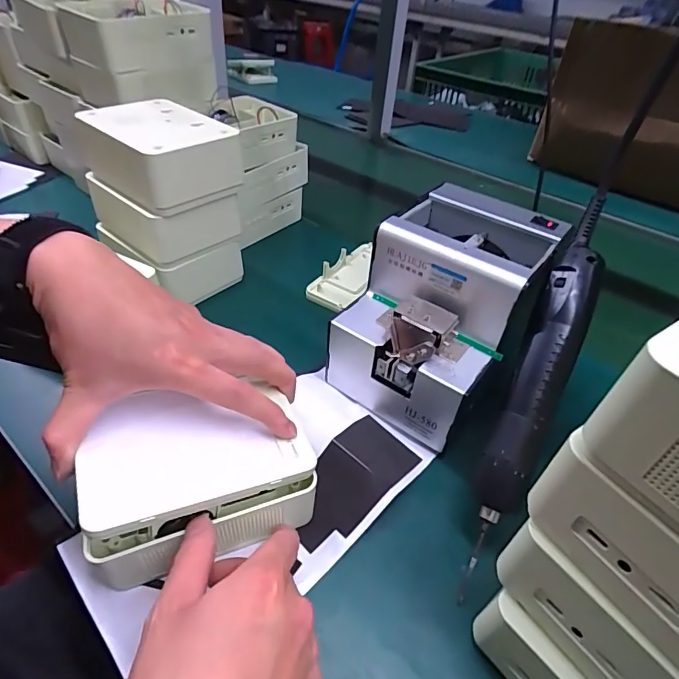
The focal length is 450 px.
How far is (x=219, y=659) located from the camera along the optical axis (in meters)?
0.186

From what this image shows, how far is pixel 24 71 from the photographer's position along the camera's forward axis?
0.641 meters

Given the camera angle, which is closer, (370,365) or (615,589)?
(615,589)

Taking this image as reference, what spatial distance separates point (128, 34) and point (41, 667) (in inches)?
23.55

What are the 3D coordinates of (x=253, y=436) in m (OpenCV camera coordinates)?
(-0.057, 0.064, 0.296)

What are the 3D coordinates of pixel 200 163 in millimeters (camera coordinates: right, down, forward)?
(-127, -161, 406)

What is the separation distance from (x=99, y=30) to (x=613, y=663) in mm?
639

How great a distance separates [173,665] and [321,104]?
122.9cm

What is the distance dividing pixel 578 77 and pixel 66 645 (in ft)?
3.525

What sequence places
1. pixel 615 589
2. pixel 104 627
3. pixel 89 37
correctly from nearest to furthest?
pixel 615 589 → pixel 104 627 → pixel 89 37

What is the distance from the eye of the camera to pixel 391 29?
78.0cm

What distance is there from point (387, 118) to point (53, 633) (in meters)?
0.979

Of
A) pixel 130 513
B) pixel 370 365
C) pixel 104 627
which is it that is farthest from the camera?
pixel 370 365

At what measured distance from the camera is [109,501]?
0.240m

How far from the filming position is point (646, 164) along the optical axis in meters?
0.774

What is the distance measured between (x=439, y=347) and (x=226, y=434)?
0.170 m

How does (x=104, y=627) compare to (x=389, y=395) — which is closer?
(x=104, y=627)

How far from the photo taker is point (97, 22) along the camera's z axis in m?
0.445

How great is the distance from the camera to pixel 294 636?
20.7cm

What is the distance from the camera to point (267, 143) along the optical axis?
1.793ft

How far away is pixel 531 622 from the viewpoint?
23.5cm

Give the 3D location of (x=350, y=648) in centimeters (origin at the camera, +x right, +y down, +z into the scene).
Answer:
(0.7, 19.0, 27.3)
